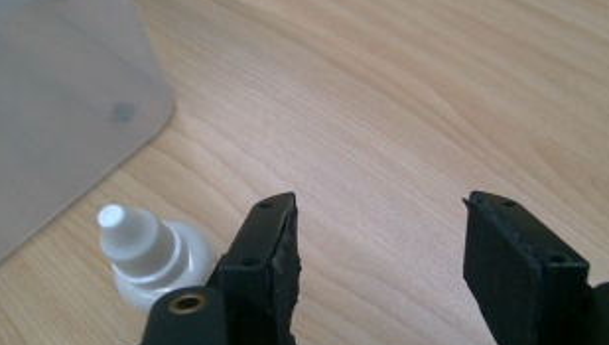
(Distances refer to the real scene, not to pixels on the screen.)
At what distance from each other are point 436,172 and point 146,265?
0.141m

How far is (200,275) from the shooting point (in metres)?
0.137

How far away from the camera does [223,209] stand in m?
0.205

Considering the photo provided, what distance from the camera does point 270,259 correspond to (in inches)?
2.99

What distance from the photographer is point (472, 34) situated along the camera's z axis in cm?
25.7

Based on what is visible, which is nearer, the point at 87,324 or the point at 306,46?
the point at 87,324

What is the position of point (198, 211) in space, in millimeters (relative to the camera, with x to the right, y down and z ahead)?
(-49, 19, 205)

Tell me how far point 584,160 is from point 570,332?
0.567 feet

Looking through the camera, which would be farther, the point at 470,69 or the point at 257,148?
the point at 470,69

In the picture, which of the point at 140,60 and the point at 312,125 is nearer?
the point at 140,60

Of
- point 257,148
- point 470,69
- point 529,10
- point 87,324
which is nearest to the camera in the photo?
point 87,324

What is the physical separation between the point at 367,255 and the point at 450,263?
3.7 centimetres

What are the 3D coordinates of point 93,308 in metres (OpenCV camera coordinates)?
(-0.087, 0.057, 0.184)

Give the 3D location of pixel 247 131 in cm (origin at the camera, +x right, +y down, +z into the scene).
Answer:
(-2.9, -2.1, 22.9)

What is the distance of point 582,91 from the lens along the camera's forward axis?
22.9 cm

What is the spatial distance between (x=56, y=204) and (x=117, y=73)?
0.216 ft

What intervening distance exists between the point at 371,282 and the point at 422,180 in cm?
5.8

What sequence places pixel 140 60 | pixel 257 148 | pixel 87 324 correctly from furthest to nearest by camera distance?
pixel 257 148 → pixel 140 60 → pixel 87 324

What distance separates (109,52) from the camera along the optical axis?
0.186 meters

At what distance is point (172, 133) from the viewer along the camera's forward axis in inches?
9.10

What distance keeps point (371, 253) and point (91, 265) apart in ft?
0.403

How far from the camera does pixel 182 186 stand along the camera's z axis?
0.213m

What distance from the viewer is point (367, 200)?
0.202 metres
